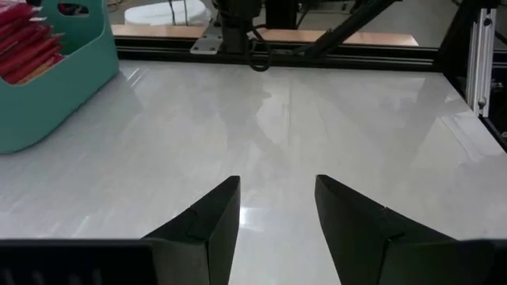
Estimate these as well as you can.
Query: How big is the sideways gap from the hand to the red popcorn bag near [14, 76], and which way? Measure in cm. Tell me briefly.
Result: About 32.2cm to the left, I think.
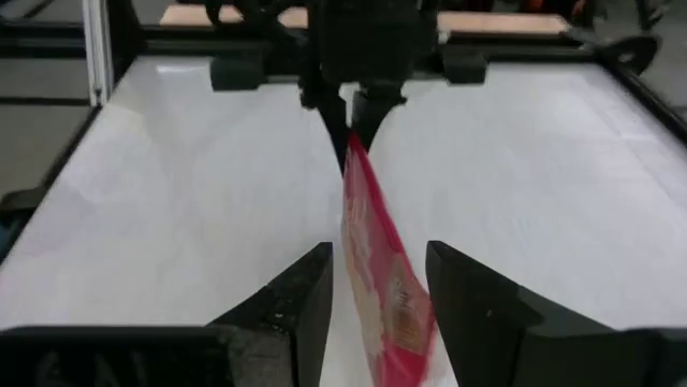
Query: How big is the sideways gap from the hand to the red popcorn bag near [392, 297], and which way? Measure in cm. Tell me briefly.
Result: About 1.0cm to the right, I think.
